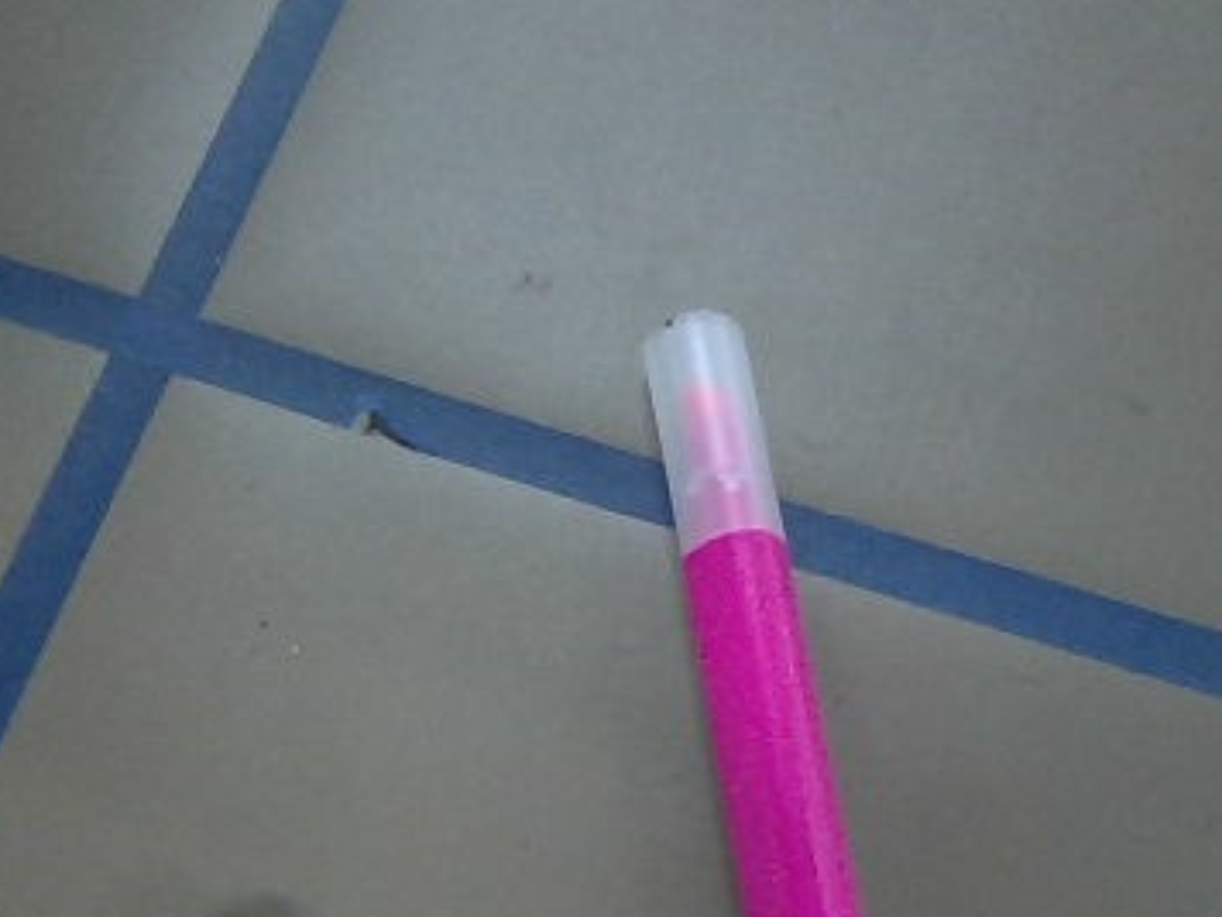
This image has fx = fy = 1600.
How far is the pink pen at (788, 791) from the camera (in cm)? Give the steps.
Physical span ≈ 1.5 cm
Endpoints: (727, 802), (835, 783)
Apparent span = √((835 - 727)² + (802 - 783)²) = 110 px
Depth = focal length · physical span / apparent span = 1600 · 1.5 / 110 = 21.8 cm
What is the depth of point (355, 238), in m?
0.254
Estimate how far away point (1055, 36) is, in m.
0.270
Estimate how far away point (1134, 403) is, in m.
0.249
